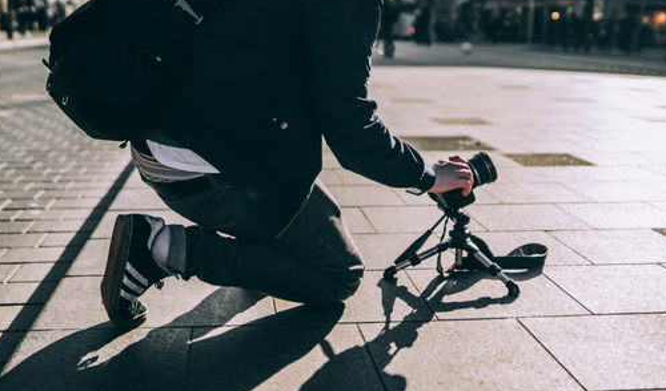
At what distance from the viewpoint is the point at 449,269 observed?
3.41 m

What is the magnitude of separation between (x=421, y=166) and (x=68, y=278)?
1.76 metres

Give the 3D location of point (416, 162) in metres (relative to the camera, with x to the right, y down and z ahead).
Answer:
(0.30, -0.12, 2.55)

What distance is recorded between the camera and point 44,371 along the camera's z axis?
92.8 inches

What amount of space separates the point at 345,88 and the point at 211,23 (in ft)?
1.63

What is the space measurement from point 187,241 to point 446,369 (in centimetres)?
102

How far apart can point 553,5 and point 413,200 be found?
153ft

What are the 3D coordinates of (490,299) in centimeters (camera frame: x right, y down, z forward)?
(68, 45, 313)

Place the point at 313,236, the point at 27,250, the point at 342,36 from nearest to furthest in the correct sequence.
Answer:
1. the point at 342,36
2. the point at 313,236
3. the point at 27,250

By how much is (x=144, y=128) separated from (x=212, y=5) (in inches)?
18.9

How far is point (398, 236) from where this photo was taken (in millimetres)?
4112

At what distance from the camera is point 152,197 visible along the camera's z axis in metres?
5.03

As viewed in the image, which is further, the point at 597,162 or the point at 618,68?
the point at 618,68

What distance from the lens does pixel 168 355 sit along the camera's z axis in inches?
99.2

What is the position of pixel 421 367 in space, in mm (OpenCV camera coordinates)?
(300, 589, 2467)

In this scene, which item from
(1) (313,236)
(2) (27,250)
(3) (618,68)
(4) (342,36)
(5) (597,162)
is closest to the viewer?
(4) (342,36)

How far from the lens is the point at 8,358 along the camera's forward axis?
2.48m

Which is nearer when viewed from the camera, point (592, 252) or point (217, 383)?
point (217, 383)

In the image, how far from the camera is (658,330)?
2815 millimetres

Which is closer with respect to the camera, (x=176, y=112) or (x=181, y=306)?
(x=176, y=112)

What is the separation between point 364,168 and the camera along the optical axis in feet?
8.05

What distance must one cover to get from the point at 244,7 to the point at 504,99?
10312 millimetres

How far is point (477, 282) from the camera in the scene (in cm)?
334
